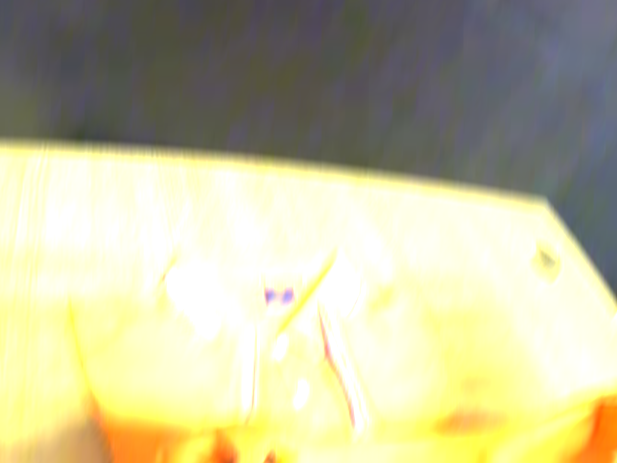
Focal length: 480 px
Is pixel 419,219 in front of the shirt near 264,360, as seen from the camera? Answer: nope
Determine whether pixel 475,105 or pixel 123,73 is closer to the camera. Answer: pixel 123,73
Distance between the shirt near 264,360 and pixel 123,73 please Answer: Roughly 30.0 cm.
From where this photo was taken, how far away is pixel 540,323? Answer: 53.5 cm.
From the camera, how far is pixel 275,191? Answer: That's 53.0 cm.
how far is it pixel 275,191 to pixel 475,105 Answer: Best guess: 26.5 cm.
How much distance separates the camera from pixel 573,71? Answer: 49.7 cm, roughly.
